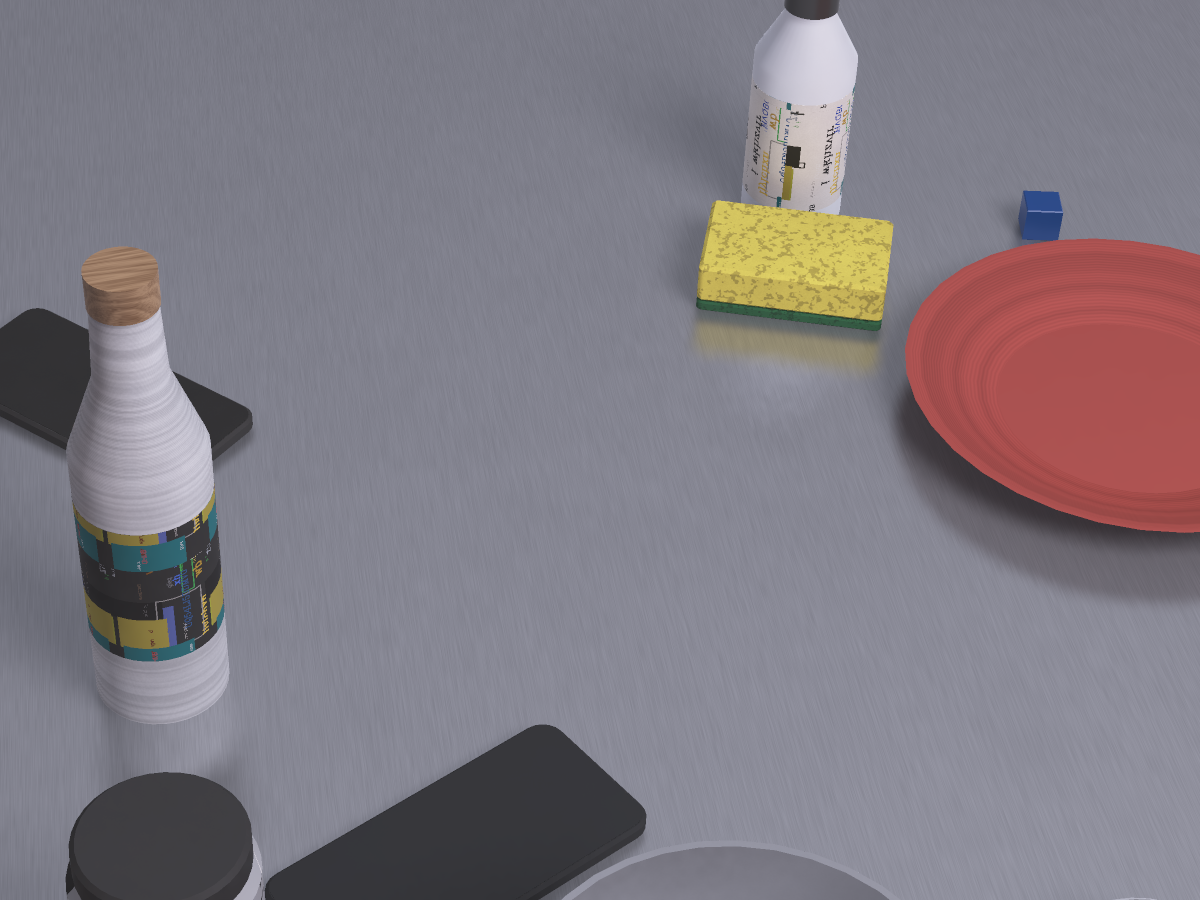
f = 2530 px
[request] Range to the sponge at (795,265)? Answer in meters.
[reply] 1.36 m
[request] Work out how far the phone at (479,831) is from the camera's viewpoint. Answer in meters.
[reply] 1.08 m
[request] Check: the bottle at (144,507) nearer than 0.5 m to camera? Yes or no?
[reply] no
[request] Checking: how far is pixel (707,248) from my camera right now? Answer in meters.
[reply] 1.37 m
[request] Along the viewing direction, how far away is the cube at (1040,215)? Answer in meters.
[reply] 1.43 m
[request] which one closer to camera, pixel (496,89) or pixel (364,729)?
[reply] pixel (364,729)
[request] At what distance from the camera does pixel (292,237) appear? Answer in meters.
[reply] 1.41 m
